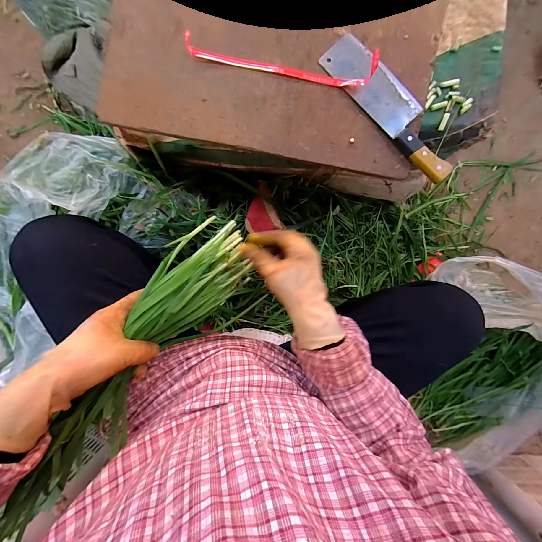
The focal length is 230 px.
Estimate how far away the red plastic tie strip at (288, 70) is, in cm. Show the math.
Endpoints: (186, 49), (377, 68)
Physical size ≈ 28.7 cm
Size in pixels = √((377 − 186)² + (68 − 49)²) = 192 px
Distance = focal length × physical size ÷ size in pixels = 230 × 28.7 ÷ 192 = 34.4 cm
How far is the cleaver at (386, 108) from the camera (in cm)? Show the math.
Endpoints: (333, 44), (451, 171)
Physical size ≈ 27.0 cm
Size in pixels = √((451 − 333)² + (171 − 44)²) = 173 px
Distance = focal length × physical size ÷ size in pixels = 230 × 27.0 ÷ 173 = 35.9 cm
